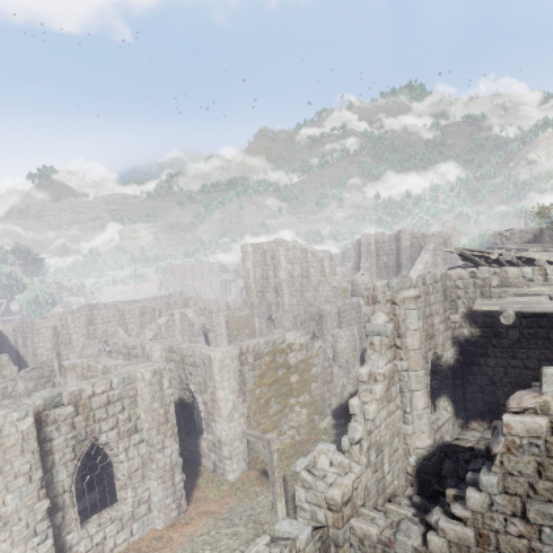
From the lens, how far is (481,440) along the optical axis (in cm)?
1610

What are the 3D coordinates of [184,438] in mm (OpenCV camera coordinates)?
(-4795, 8728, 22465)

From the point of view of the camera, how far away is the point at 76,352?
37436 mm

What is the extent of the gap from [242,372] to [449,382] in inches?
378

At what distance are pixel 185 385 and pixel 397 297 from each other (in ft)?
43.4

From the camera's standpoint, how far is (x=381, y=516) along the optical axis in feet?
32.7

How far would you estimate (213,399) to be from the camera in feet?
64.4

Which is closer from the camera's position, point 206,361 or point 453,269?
point 453,269

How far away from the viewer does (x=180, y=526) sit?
54.1ft

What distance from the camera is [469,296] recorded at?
56.1ft

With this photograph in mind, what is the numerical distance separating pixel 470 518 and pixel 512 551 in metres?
0.88

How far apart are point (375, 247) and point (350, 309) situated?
13180 millimetres

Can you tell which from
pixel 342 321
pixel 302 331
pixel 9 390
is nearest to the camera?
pixel 302 331

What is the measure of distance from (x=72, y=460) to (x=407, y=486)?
11.2 m

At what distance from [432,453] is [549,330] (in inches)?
273

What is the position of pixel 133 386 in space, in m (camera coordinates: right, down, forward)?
(-5.37, 4.31, 16.37)

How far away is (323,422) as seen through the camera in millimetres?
23826

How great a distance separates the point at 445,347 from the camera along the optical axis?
55.1 ft

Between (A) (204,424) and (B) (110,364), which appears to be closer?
(B) (110,364)

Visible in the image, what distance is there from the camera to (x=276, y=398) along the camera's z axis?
21.9 metres

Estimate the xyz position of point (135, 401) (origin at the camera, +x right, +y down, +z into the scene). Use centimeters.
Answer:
(-531, 489, 1642)

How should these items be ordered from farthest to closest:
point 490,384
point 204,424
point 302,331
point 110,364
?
point 302,331, point 204,424, point 110,364, point 490,384

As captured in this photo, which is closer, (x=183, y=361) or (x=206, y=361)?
(x=206, y=361)
